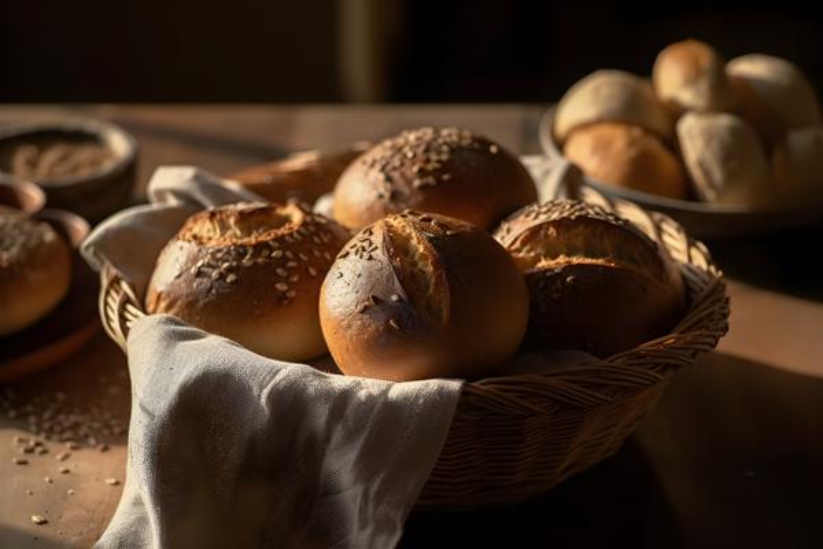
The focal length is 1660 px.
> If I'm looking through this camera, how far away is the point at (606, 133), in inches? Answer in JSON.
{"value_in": 44.4}
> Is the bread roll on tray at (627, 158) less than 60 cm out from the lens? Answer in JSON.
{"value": false}
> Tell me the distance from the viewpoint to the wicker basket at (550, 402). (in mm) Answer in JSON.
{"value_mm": 777}
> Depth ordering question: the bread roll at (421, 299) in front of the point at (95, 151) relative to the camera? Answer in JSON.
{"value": true}
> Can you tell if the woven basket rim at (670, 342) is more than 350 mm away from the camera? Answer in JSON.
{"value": true}
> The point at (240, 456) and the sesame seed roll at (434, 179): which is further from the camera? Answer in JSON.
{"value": "sesame seed roll at (434, 179)"}
